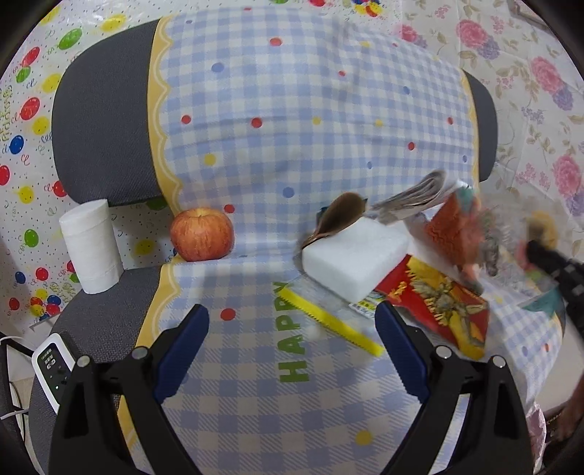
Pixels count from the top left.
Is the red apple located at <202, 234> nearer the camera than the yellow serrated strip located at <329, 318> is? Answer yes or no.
no
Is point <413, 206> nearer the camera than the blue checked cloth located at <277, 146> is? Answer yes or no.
yes
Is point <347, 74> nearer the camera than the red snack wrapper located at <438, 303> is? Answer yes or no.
no
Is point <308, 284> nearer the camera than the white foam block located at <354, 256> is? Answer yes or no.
no
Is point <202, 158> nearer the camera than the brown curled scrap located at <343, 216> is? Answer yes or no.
no
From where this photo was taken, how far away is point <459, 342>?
14.9 cm
